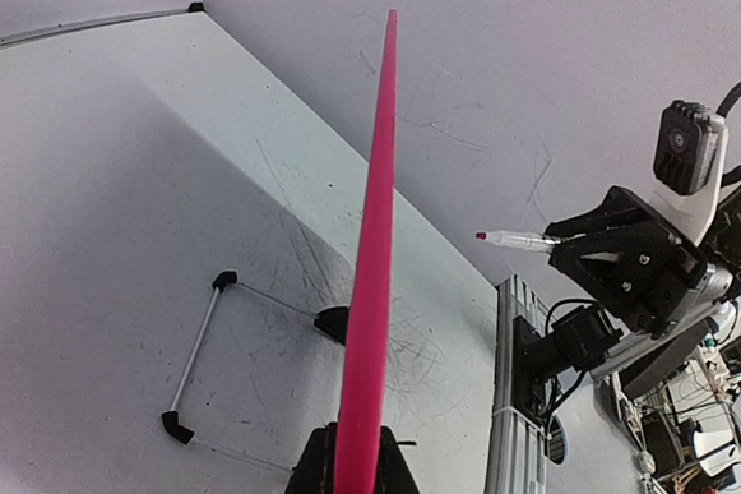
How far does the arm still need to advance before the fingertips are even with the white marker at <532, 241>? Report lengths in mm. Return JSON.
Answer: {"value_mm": 143}
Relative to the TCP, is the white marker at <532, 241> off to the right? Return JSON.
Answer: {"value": true}
